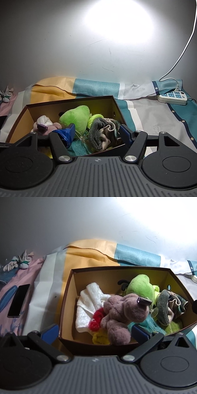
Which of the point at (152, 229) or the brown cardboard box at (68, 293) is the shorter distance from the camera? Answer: The brown cardboard box at (68, 293)
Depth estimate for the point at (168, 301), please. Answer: 27.0 centimetres
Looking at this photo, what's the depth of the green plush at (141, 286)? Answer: 24.5 centimetres
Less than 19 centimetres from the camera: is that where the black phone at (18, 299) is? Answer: No
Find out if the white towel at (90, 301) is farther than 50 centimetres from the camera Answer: No
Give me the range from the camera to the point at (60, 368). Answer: 4.8 centimetres
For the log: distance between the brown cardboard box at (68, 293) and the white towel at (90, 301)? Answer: 6.4 centimetres
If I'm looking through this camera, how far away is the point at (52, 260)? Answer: 41.0 centimetres
